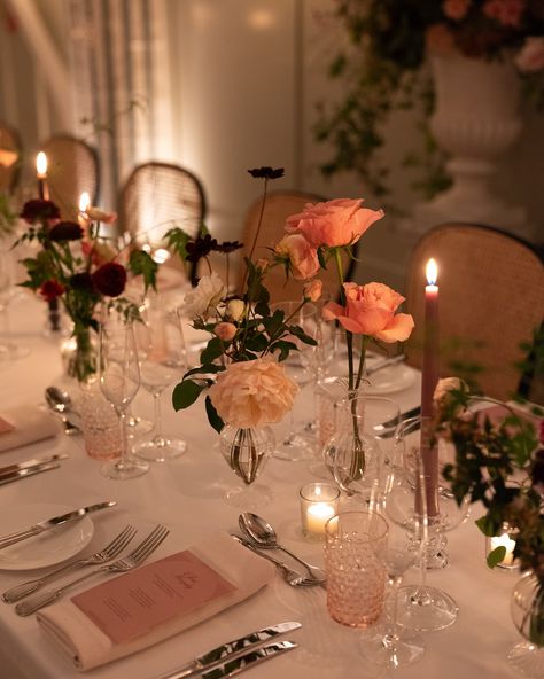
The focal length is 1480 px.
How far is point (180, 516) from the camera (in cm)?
168.5
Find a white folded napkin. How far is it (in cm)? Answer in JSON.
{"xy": [106, 649], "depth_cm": 141.3}
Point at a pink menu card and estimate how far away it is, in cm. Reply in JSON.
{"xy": [152, 595], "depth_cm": 148.7}
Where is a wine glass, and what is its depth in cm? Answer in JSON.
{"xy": [425, 528], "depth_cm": 145.1}
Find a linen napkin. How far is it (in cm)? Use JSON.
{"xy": [149, 601], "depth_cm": 147.8}
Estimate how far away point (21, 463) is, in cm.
181.3
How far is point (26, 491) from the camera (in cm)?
175.7
